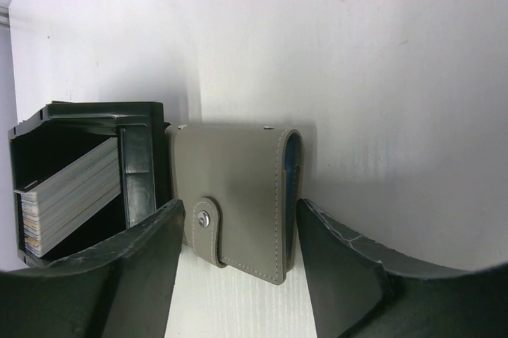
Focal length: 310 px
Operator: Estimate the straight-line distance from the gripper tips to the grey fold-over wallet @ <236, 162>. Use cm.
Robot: 2.2
